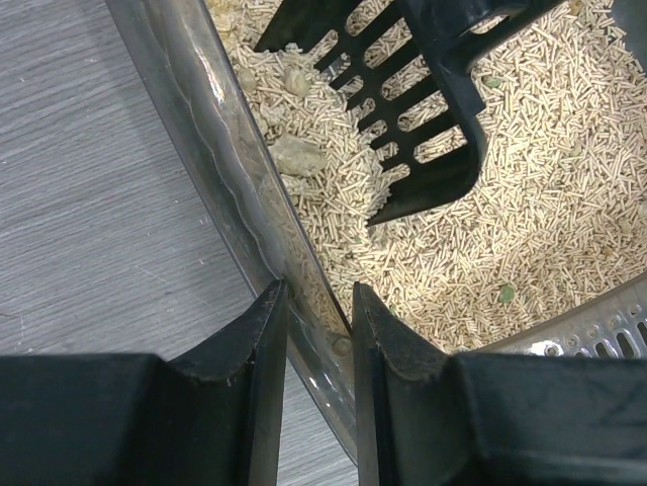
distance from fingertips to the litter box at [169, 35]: 3.8 in.
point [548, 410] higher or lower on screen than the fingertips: Lower.
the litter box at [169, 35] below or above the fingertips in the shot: Above.
